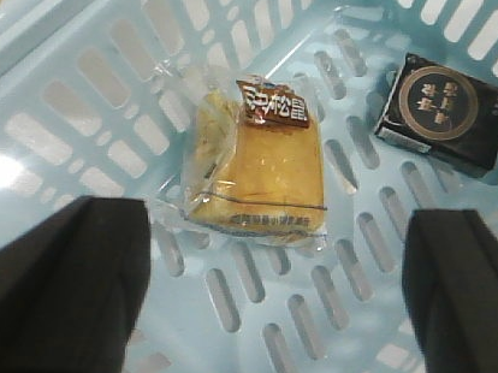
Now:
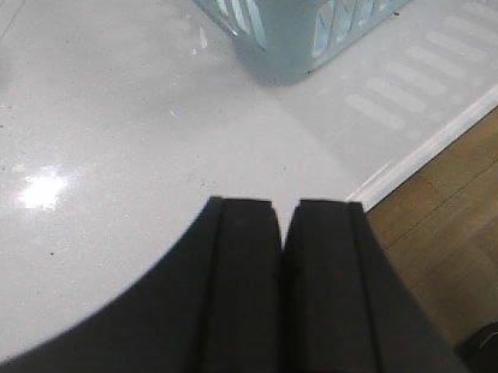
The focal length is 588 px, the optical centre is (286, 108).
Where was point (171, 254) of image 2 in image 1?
on the gripper
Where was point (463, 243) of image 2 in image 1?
hidden
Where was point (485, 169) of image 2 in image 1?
hidden
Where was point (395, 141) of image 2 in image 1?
out of view
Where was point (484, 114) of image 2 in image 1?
out of view
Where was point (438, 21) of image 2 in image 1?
hidden
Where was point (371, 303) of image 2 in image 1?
on the gripper
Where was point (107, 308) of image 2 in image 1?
on the gripper
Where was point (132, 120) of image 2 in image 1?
out of view
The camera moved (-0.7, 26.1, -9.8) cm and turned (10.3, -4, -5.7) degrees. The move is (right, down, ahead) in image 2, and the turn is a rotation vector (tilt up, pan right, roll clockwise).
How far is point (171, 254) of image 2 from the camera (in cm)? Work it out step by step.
In image 1: it moves with the camera, so can't triangulate
Estimated depth: about 9.2 cm
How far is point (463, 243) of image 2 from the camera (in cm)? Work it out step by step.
In image 1: hidden, so can't triangulate
Estimated depth: about 113.5 cm
